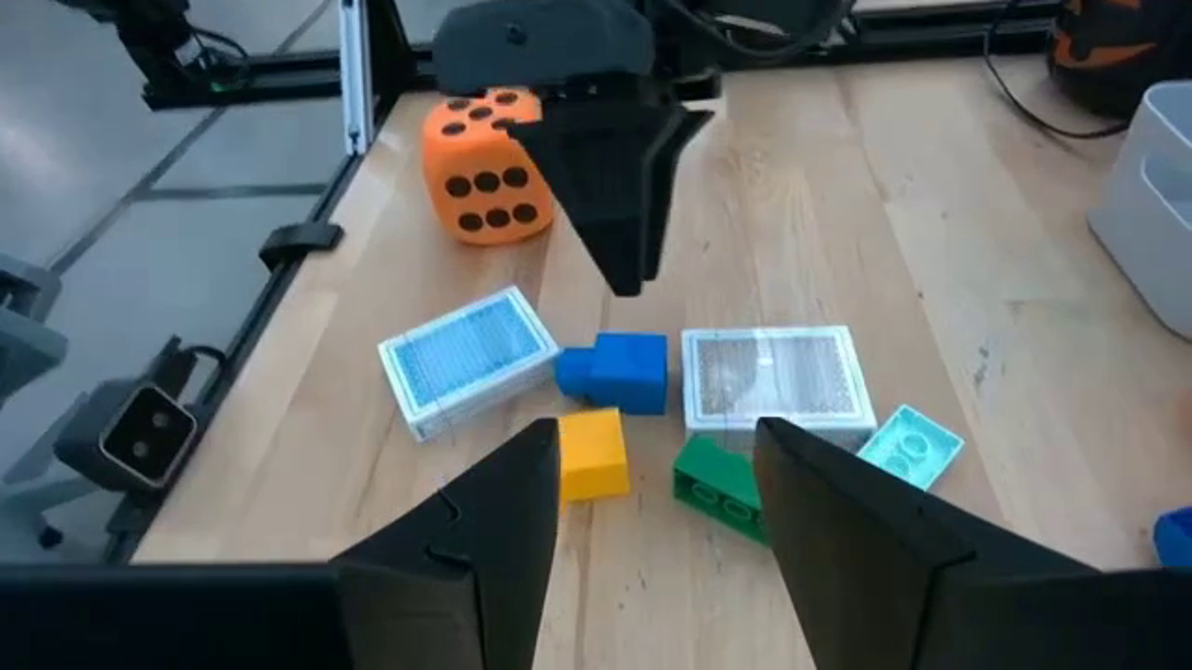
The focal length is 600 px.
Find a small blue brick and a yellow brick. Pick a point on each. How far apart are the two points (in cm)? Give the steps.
Small blue brick: at (626, 382), depth ≈ 30.5 cm
Yellow brick: at (593, 477), depth ≈ 28.0 cm
Gap in the image plane ≈ 4.6 cm
Depth gap = 30.5 - 28.0 = 2.5 cm
Straight-line distance = √(gap in the image plane² + depth gap²) = √(4.6² + 2.5²) = 5.2 cm
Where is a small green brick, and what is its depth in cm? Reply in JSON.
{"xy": [714, 473], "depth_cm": 26.5}
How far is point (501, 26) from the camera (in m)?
0.154
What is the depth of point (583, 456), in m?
0.278
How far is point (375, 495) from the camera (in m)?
0.309
